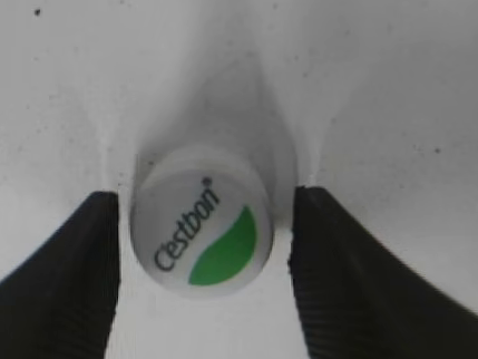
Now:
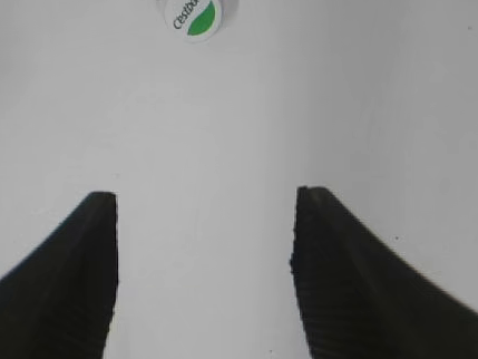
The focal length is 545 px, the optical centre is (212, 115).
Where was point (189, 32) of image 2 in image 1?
[196, 273]
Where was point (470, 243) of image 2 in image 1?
out of view
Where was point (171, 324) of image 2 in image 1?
out of view
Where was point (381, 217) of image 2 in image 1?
out of view
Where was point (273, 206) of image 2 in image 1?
out of view
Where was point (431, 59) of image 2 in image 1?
out of view
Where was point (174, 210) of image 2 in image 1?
out of view
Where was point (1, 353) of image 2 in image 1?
on the gripper
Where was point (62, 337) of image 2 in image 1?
on the gripper
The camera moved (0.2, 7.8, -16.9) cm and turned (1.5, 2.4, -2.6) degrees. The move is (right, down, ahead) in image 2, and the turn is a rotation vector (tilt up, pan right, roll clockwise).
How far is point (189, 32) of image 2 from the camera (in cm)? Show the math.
Match in image 1: (196, 273)
Lens distortion: small
Corrected for the turn = (196, 273) rotated by (-1.5, -2.4, 2.6) degrees = (165, 288)
Disparity in y = 288 - 32 = 256 px
Pixels from centre = 288 - 115 = 173 px
Depth = (focal length * move down - pixels from centre * move ahead) / disparity = (545 * 7.8 - 173 * (-16.9)) / 256 = (4251 - (-2923.7)) / 256 = 7174.7 / 256 = 28.0 cm
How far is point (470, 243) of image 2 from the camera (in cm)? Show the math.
Match in image 1: out of view, so can't triangulate
Estimated depth ≈ 31.4 cm
